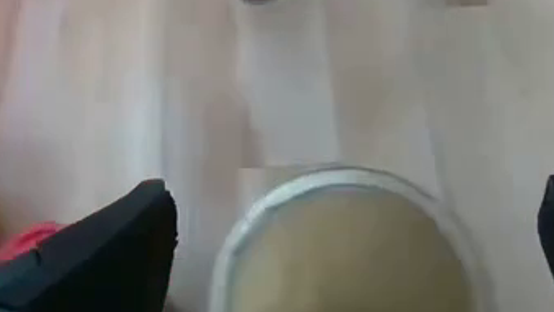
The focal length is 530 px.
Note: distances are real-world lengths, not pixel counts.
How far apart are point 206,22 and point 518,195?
6.59 inches

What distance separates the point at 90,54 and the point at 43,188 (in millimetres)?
67

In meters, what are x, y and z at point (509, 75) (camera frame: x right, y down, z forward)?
(0.113, -0.039, 0.249)

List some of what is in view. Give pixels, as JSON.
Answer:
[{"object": "jar", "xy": [344, 289]}]

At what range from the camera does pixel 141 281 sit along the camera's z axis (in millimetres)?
89

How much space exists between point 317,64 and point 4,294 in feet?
0.669

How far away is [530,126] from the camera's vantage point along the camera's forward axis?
0.240m

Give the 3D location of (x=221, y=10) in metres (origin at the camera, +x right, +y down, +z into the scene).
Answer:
(-0.028, -0.073, 0.263)

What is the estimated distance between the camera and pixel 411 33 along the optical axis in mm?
258

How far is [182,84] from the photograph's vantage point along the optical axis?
0.820 feet

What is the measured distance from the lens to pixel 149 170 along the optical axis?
9.27 inches

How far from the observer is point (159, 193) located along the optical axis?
0.098 m

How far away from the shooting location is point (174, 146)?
0.785 feet

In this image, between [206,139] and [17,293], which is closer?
[17,293]

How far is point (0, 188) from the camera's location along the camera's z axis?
0.233 m

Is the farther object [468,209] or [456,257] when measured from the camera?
[468,209]

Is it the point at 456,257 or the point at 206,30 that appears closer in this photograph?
the point at 456,257

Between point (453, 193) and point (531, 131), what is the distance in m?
0.051
